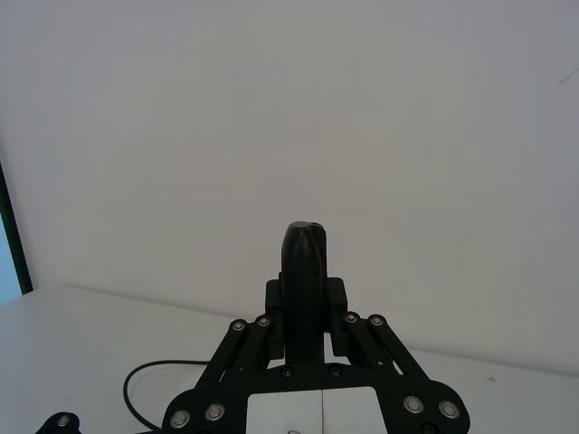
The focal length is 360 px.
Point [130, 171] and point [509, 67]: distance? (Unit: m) Around 0.523 m.
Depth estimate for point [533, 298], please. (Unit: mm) Around 436 mm.
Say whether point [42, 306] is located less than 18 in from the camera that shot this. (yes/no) no
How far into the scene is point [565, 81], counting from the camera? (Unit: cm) 36.7 cm from the camera.
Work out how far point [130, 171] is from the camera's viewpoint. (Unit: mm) The depth is 552 mm.
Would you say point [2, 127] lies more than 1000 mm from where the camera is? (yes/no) no
